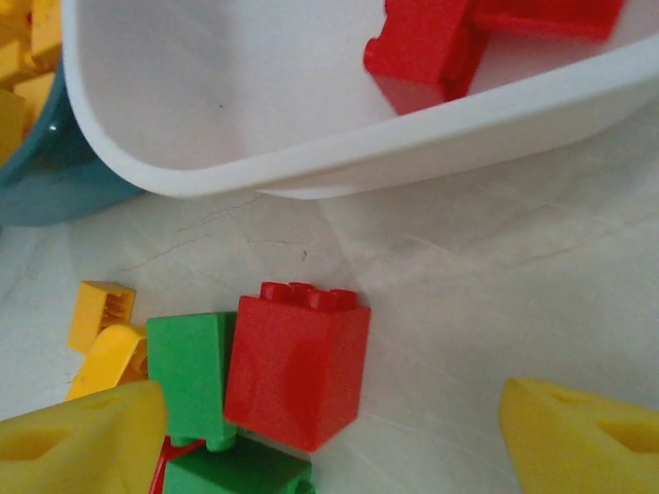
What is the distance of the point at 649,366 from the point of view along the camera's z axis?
0.102 meters

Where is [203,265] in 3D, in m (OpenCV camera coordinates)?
(-0.051, 0.007, 0.171)

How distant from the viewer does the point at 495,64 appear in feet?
0.404

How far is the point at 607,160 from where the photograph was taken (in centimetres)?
11.0

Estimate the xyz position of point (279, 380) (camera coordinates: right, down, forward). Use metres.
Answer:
(-0.013, 0.037, 0.113)

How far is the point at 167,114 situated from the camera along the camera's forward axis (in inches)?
4.81

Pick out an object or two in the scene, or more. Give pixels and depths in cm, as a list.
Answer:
- white tub (207, 112): 14.4 cm
- loose red lego (299, 366): 11.1 cm
- worktop (494, 277): 12.0 cm

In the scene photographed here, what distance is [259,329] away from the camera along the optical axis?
0.386 feet

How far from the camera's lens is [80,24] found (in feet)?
0.348

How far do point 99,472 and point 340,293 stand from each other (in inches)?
2.98

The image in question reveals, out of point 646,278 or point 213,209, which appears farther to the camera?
point 213,209

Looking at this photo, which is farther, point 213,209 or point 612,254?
point 213,209

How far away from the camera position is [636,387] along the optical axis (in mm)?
103

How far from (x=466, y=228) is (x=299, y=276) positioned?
0.201 ft

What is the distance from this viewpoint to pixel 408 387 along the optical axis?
0.422 feet

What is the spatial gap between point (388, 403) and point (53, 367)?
18.3cm

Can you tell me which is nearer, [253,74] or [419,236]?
[419,236]
